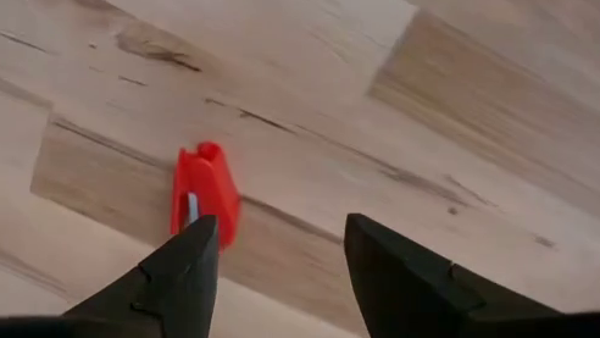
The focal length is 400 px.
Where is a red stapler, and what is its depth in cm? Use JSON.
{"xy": [205, 194], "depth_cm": 14.4}
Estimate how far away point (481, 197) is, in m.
0.15
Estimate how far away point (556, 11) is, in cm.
12.2
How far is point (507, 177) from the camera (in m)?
0.15
